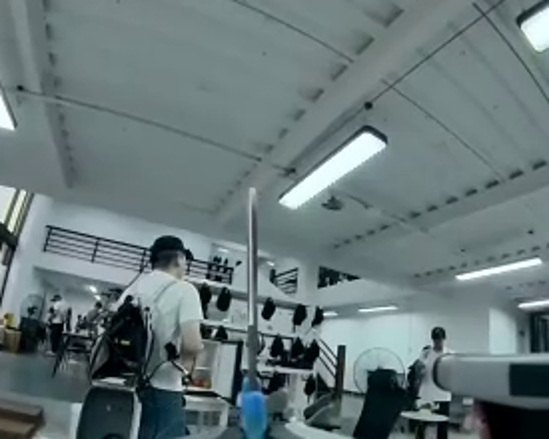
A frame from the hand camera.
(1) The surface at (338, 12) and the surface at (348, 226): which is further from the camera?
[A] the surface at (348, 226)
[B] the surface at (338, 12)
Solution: A
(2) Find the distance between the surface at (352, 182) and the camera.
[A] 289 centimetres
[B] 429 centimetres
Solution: A
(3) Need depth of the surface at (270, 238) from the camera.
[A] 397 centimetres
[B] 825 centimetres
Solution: A
